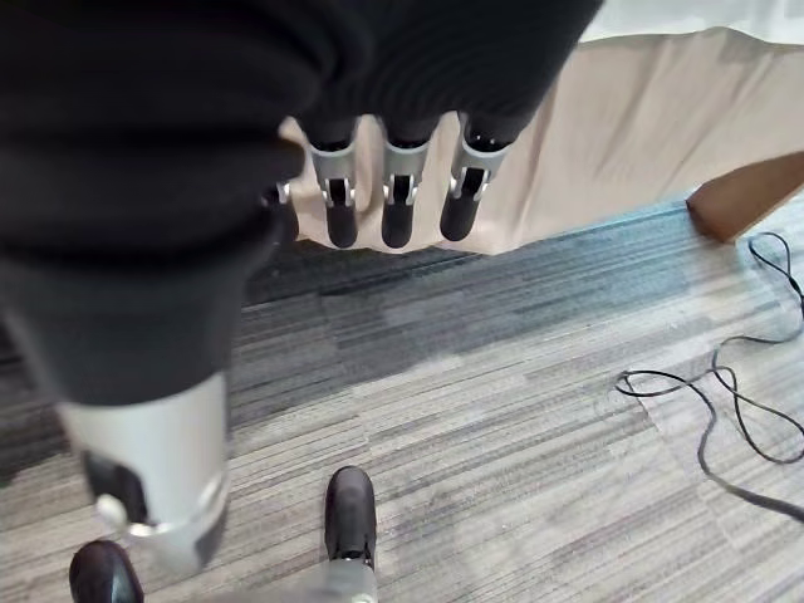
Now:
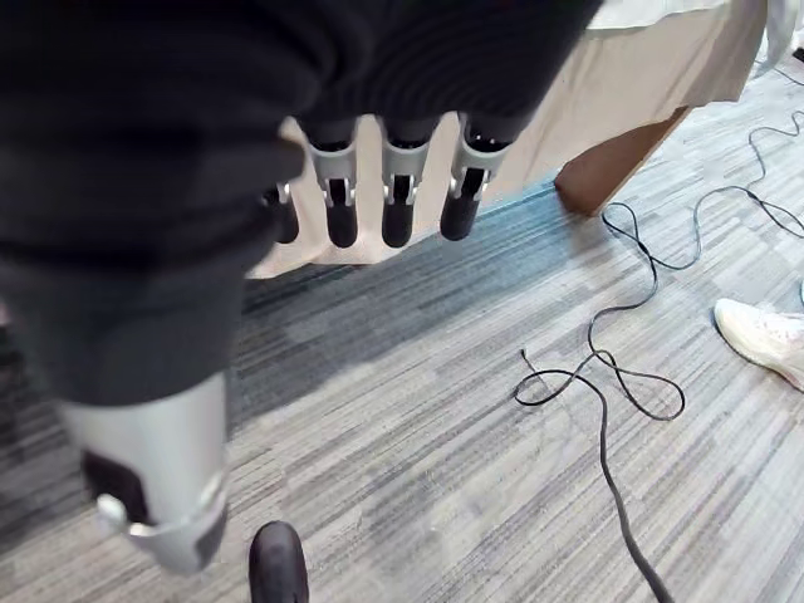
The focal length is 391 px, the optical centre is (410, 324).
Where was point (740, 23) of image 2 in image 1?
out of view
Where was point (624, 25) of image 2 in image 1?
on the gripper
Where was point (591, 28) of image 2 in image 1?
on the gripper
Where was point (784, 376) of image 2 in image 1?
hidden
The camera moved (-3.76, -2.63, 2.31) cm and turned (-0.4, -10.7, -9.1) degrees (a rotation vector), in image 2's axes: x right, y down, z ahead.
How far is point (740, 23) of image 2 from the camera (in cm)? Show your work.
Same point in image 1: out of view, so can't triangulate
Depth by eye ≈ 4.1 cm
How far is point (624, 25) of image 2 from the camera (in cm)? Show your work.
Same point in image 1: it moves with the camera, so can't triangulate
Depth by eye ≈ 4.5 cm
